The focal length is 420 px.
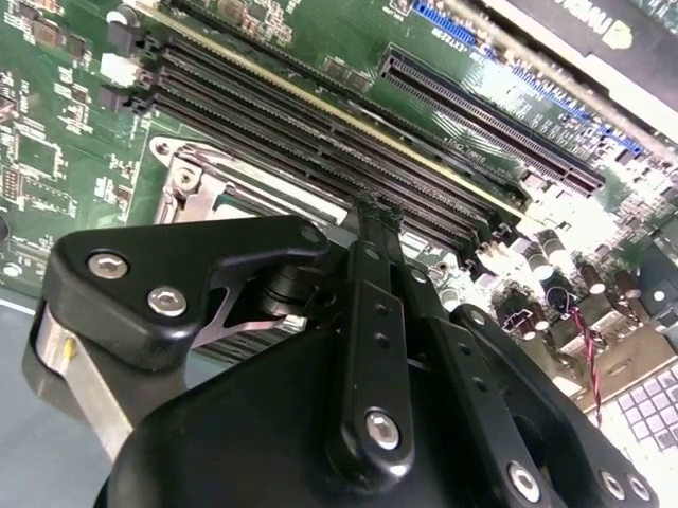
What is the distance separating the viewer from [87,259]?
0.072 metres

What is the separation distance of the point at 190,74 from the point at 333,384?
0.384 feet

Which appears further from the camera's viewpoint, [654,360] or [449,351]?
[654,360]

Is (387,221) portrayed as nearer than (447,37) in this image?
No

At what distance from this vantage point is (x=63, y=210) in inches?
7.15

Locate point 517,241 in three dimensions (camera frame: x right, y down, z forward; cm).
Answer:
(6.6, -0.4, 15.4)

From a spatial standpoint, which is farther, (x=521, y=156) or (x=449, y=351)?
(x=521, y=156)

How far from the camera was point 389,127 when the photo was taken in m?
0.129

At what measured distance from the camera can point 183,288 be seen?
7.6 centimetres

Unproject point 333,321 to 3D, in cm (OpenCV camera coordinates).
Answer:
(-0.1, 1.6, 9.5)

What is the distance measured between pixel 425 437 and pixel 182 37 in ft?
0.439

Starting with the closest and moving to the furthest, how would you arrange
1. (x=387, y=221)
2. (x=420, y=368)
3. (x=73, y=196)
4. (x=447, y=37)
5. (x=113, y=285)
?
(x=113, y=285) → (x=420, y=368) → (x=447, y=37) → (x=387, y=221) → (x=73, y=196)

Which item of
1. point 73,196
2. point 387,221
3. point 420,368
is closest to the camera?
point 420,368

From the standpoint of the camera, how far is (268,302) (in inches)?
4.24

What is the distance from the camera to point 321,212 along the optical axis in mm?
171

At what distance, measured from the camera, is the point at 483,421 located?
72 millimetres

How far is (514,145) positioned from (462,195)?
0.026 m

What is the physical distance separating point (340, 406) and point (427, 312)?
0.160 ft

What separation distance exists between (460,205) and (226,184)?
3.59 inches

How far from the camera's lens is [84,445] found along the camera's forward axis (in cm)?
18.5

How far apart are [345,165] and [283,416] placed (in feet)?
0.359

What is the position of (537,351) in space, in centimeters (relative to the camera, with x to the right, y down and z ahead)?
(9.7, 4.9, 20.3)

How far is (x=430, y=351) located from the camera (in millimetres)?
93
